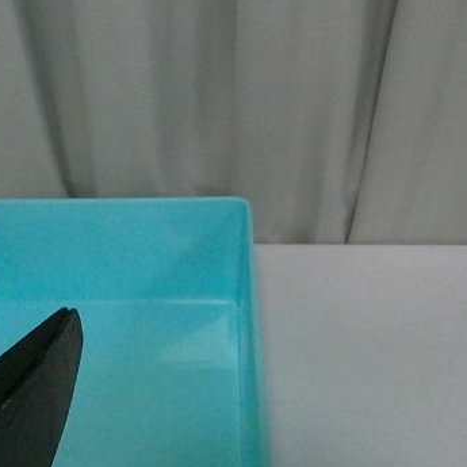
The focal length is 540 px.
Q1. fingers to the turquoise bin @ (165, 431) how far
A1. ~0.300 metres

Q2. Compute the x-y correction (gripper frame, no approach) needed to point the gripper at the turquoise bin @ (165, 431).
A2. left: 0.060 metres / down: 0.248 metres

